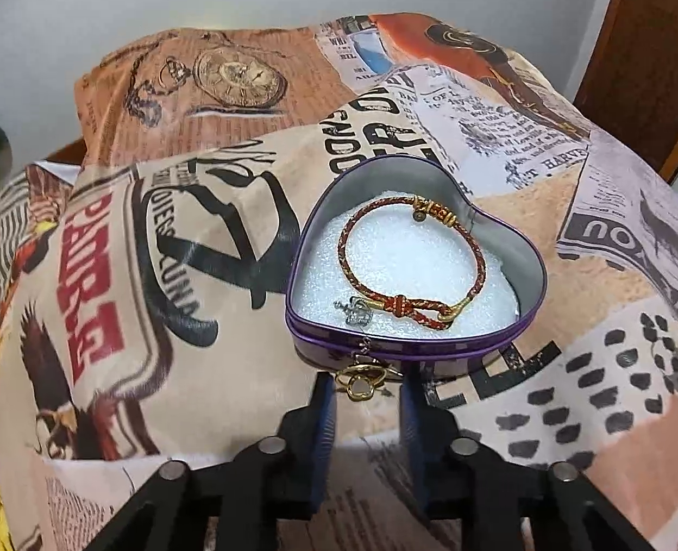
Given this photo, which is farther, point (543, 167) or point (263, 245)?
point (543, 167)

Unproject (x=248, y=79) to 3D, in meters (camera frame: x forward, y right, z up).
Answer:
(0.381, -0.126, 0.263)

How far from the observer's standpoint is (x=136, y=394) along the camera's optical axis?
0.108 m

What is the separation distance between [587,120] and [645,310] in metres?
0.427

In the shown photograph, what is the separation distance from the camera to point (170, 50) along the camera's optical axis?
32.6cm

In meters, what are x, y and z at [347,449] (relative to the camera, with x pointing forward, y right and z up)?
(0.109, 0.002, -0.062)

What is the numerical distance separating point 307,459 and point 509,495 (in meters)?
0.049

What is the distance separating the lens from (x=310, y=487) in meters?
0.066

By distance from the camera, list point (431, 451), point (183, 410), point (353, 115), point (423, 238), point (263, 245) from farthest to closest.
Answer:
point (353, 115)
point (263, 245)
point (423, 238)
point (183, 410)
point (431, 451)

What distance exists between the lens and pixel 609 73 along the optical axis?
1.162 metres

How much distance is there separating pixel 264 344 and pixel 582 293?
5.60 inches

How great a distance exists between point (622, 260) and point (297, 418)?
0.159 meters

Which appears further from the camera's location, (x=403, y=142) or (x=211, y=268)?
(x=403, y=142)

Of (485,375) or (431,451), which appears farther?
(485,375)

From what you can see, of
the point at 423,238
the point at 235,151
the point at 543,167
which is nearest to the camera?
the point at 423,238

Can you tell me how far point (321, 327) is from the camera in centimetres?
11.2

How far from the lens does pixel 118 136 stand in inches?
11.62

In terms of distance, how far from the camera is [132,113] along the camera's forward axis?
0.301 m

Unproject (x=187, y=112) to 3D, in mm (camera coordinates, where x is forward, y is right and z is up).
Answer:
(322, -176, 187)

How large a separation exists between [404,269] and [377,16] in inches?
27.27

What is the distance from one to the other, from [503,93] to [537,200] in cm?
33.8

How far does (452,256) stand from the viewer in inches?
5.26

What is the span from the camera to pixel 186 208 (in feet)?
0.525
